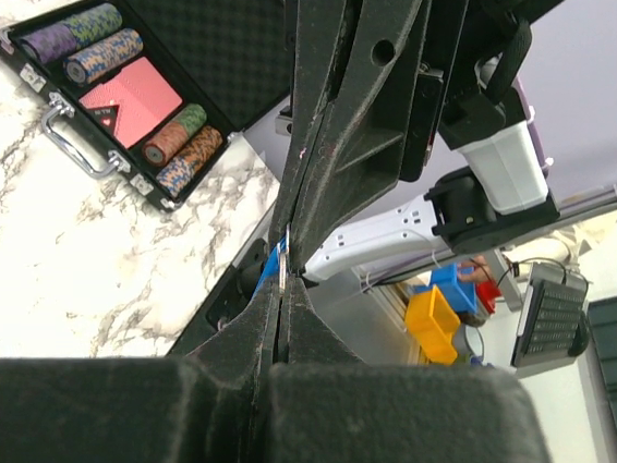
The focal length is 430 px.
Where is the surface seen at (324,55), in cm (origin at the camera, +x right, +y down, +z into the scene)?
(0.6, -6.4, 15.5)

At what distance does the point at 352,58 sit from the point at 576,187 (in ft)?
2.457

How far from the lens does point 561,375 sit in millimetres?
2353

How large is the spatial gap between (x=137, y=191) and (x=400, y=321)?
0.716 meters

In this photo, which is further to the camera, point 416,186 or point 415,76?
point 416,186

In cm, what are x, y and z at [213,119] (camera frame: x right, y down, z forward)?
(-16.5, -19.5, 73.8)

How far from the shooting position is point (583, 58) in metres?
0.638

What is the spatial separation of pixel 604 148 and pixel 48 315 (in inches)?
33.02

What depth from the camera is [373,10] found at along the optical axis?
0.491 ft

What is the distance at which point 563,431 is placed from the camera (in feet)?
6.990

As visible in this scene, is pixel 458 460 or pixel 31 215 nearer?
pixel 458 460

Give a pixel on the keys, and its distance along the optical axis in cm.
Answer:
(275, 263), 14.9 cm

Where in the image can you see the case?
[212, 31]

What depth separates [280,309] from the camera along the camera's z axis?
11.0 cm

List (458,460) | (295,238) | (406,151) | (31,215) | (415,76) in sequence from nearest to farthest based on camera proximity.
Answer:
1. (458,460)
2. (295,238)
3. (415,76)
4. (406,151)
5. (31,215)

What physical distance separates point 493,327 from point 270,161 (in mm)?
2649

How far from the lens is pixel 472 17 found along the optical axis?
25.4 centimetres

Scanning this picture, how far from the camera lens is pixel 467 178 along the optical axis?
1.687 ft

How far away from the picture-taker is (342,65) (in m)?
0.162
